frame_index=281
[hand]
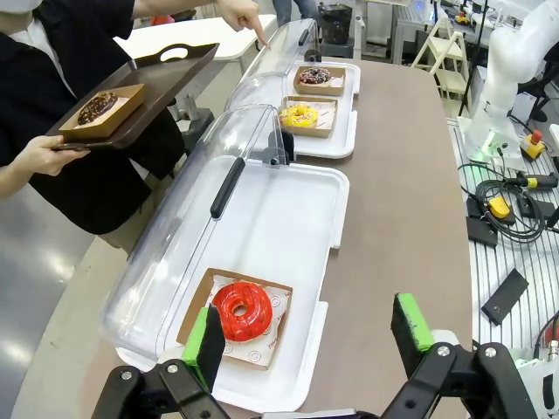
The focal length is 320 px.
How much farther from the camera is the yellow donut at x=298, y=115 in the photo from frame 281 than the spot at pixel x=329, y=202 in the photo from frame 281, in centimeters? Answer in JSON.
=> {"estimate_cm": 14.2}
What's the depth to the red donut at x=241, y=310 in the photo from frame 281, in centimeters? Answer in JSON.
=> {"estimate_cm": 46.0}
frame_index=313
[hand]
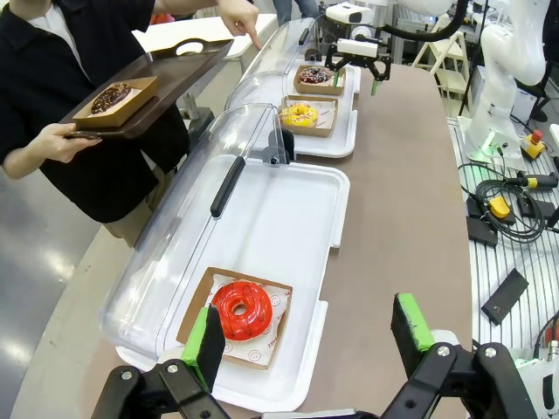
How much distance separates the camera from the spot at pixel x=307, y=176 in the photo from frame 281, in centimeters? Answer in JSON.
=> {"estimate_cm": 62.5}
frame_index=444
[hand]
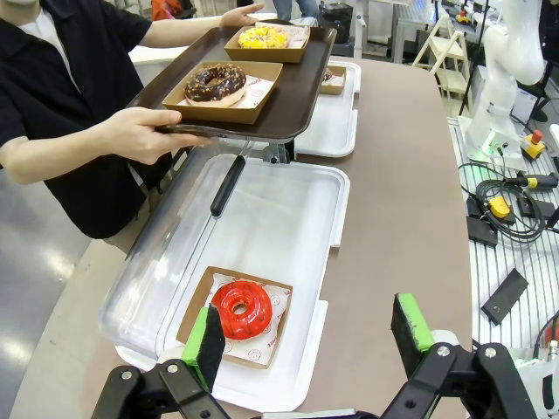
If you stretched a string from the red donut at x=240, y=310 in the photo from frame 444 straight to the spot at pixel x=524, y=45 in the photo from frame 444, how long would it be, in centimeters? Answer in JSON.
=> {"estimate_cm": 85.8}
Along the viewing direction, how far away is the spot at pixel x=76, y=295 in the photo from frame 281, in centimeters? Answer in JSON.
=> {"estimate_cm": 146.4}
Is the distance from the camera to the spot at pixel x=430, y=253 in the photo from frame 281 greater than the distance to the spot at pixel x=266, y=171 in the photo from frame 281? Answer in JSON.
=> {"estimate": false}
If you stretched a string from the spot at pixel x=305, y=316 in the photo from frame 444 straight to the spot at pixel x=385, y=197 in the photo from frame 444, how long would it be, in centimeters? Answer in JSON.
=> {"estimate_cm": 28.6}
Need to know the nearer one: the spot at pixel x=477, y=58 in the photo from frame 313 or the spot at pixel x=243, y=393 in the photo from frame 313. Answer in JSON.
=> {"estimate": "spot at pixel x=243, y=393 in the photo from frame 313"}
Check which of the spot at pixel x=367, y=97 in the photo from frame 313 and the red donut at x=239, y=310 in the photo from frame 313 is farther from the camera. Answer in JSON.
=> {"estimate": "spot at pixel x=367, y=97 in the photo from frame 313"}
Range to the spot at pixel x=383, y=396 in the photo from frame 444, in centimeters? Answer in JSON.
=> {"estimate_cm": 38.0}
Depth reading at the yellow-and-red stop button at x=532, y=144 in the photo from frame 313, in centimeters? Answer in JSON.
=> {"estimate_cm": 80.4}
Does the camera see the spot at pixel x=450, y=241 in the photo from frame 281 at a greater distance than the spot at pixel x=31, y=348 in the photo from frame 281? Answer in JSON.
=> {"estimate": false}
